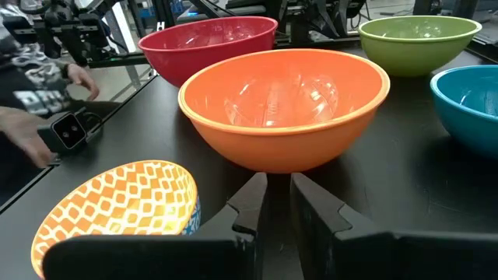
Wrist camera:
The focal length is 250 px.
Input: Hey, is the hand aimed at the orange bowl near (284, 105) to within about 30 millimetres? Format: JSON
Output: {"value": false}
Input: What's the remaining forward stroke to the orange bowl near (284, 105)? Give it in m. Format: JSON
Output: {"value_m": 0.258}
